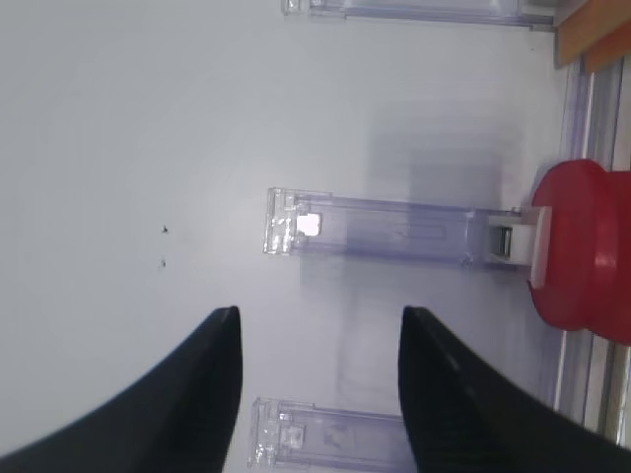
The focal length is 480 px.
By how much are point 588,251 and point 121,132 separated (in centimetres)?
25.6

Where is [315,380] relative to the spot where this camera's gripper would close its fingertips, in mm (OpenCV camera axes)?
(-1, 72, 170)

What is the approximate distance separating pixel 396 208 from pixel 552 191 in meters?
0.083

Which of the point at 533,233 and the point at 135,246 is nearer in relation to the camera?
the point at 533,233

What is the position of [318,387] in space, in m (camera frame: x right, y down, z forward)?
(0.001, 0.104, 0.291)

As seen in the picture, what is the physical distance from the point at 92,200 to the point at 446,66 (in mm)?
225

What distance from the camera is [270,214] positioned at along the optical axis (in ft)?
0.946

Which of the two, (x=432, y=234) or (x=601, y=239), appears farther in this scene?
(x=432, y=234)

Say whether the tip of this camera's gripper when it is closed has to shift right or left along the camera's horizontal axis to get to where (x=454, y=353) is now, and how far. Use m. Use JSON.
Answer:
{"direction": "right", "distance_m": 0.025}

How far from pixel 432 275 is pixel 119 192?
0.635 feet

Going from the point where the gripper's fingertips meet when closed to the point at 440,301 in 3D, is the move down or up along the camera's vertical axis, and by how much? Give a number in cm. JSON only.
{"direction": "down", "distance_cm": 2.3}

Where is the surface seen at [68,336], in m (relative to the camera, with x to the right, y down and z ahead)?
(-0.152, 0.075, 0.298)

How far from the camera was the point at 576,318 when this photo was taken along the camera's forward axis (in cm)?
21.2

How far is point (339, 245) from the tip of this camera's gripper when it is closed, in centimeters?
16.6

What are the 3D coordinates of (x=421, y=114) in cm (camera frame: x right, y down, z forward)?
(6.1, -5.8, 28.1)

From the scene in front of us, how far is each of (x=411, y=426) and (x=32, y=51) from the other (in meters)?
0.306

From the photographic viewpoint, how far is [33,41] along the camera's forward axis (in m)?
0.294

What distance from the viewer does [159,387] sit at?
81mm

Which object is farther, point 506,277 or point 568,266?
point 506,277

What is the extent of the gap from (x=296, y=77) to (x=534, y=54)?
0.136m

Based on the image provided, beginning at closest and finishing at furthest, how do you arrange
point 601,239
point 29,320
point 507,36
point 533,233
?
point 601,239, point 533,233, point 507,36, point 29,320

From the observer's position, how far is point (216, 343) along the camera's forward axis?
0.096m

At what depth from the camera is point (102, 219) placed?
295 millimetres

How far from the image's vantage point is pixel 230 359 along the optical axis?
0.350 feet

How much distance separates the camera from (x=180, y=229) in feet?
0.958

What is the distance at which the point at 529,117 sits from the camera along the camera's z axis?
0.276 m

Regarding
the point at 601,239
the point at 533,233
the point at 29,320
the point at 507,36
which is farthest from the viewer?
the point at 29,320
